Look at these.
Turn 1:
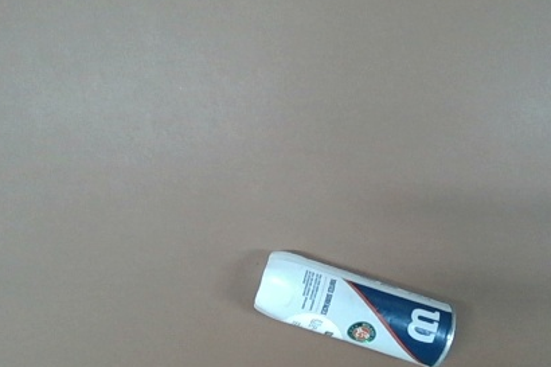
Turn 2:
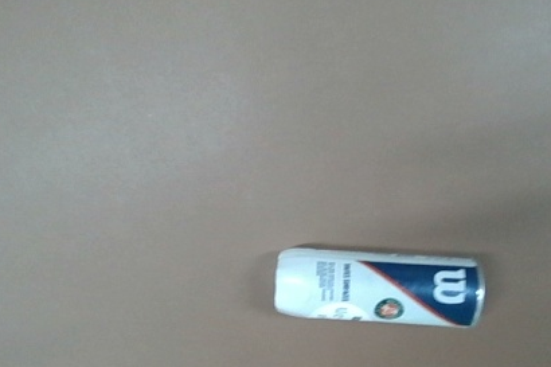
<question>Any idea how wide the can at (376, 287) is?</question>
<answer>7.1 centimetres</answer>
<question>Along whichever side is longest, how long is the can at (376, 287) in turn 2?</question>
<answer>21.5 centimetres</answer>
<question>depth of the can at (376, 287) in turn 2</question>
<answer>52.9 centimetres</answer>
